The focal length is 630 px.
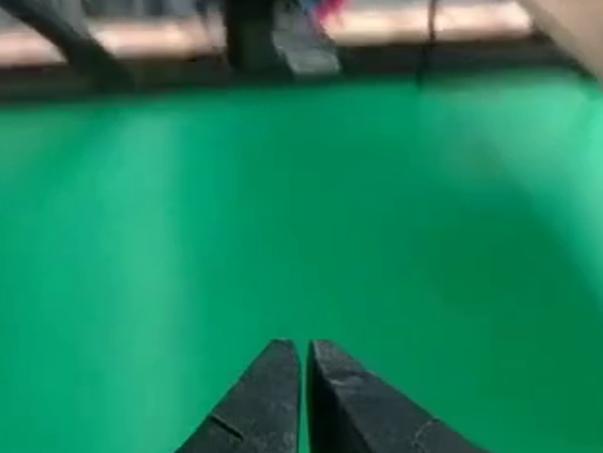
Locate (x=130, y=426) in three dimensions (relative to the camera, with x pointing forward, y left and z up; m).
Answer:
(0.333, 0.094, -0.110)

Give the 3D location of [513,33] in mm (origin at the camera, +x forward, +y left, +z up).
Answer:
(749, -239, 218)

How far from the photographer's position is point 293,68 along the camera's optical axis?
0.658 meters

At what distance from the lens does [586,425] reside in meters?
0.351

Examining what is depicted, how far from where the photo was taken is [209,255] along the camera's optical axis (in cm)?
45.0

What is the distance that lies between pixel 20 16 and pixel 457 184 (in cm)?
42.4

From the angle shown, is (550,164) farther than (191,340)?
Yes

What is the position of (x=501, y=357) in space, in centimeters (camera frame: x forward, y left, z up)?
(38.6, -12.1, -8.0)

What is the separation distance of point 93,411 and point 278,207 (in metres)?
0.221

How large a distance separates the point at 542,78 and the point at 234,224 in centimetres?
40.8

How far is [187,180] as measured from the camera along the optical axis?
0.524 m

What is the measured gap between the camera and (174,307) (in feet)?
1.338

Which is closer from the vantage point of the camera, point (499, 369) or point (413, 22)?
point (499, 369)

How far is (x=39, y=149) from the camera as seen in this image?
1.822 ft

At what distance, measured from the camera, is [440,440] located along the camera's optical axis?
71 mm

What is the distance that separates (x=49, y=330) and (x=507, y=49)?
57.2 cm

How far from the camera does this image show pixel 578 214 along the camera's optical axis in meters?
0.506

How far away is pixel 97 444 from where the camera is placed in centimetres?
32.4

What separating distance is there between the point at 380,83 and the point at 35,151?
0.353 meters

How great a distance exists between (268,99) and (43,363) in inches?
14.55

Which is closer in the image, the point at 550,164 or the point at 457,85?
the point at 550,164

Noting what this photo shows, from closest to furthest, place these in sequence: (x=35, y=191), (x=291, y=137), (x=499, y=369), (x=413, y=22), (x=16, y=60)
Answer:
(x=499, y=369), (x=35, y=191), (x=291, y=137), (x=16, y=60), (x=413, y=22)

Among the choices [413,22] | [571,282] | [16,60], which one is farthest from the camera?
[413,22]
